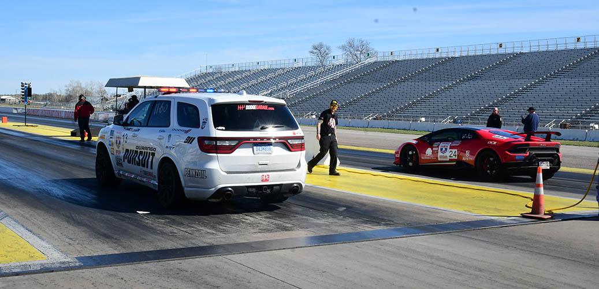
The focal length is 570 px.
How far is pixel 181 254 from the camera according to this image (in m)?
6.27

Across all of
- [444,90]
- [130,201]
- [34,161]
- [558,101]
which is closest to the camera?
[130,201]

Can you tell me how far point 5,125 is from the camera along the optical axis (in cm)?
3525

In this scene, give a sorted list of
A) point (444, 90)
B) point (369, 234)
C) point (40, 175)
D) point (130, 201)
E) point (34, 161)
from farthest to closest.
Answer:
point (444, 90), point (34, 161), point (40, 175), point (130, 201), point (369, 234)

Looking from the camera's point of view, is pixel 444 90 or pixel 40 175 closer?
pixel 40 175

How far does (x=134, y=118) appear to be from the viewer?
1012 cm

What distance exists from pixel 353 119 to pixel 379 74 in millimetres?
18116

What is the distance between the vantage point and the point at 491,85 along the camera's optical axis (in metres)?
46.9

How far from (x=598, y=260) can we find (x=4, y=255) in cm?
642

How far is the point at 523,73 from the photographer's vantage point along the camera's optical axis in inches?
1901

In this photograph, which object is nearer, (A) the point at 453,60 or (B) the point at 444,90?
(B) the point at 444,90

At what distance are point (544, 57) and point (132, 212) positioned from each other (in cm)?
4994

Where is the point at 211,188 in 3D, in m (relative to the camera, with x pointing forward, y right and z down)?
(8.07, -1.24, 0.62)

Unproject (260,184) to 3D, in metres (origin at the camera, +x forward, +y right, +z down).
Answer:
(8.35, -0.57, 0.58)

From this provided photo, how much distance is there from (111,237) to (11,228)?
1.54 metres

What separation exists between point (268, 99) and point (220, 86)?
2716 inches

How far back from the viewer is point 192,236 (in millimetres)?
7164

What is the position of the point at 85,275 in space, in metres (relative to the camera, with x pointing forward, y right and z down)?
(5.43, -2.04, 1.25)

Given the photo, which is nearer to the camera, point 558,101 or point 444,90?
point 558,101

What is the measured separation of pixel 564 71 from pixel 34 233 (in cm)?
4609

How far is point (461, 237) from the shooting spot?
730cm

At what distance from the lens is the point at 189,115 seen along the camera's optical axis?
28.2ft

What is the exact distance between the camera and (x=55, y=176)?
12.6m
